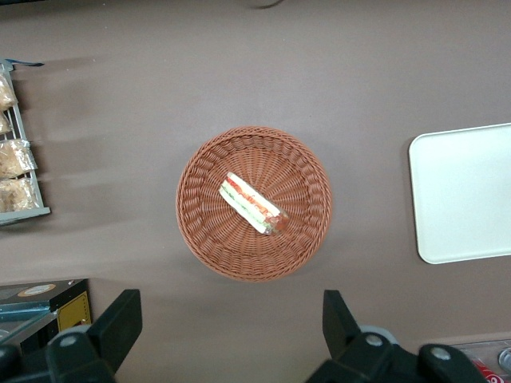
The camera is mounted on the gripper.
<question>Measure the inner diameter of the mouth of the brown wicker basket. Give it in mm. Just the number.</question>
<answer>276</answer>
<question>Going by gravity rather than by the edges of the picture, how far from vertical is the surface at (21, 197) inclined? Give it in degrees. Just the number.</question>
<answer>79</answer>
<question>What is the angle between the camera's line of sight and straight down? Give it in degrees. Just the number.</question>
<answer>3</answer>
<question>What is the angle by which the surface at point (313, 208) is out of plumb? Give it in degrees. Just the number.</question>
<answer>37</answer>
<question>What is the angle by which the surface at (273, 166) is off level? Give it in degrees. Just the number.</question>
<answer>1</answer>
